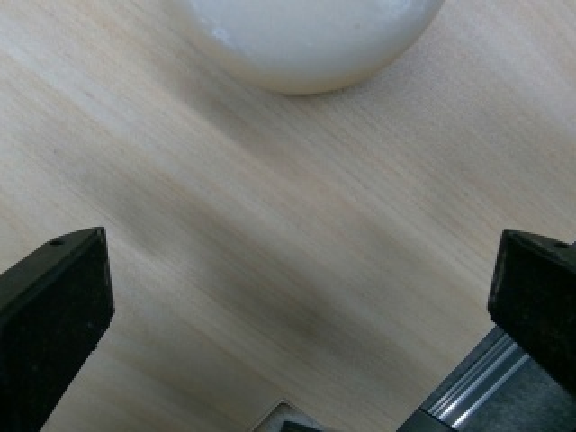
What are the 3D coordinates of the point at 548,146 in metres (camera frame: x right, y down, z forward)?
(0.082, -0.022, 0.128)

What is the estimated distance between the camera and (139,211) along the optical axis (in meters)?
0.12

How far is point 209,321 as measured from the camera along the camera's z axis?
0.13 metres

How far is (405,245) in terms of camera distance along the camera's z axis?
0.435 feet

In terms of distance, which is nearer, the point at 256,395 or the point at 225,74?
the point at 225,74

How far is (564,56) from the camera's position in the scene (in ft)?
0.40

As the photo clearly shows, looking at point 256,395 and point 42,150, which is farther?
point 256,395

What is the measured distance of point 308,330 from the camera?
0.450 ft

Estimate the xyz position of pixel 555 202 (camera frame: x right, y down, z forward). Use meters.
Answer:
(0.088, -0.004, 0.133)

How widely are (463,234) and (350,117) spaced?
0.180 ft

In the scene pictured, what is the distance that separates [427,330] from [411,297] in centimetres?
1.5

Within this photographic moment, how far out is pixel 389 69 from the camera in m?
0.12

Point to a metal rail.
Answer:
(504, 360)

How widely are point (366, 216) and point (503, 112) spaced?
0.05 meters

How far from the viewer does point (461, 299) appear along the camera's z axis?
0.14 meters

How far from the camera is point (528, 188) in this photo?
13.1cm

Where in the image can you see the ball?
(308,40)

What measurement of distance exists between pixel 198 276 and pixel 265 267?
0.02m
